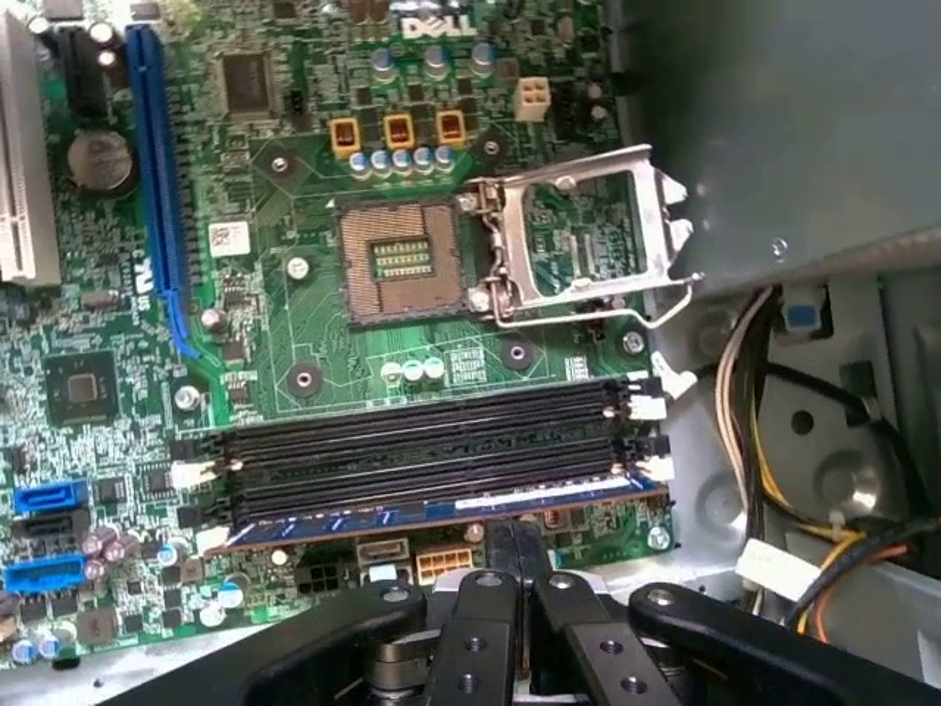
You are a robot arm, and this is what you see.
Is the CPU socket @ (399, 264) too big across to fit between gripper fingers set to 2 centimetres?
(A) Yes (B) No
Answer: A
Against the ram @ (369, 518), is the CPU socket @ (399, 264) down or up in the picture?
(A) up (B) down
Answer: A
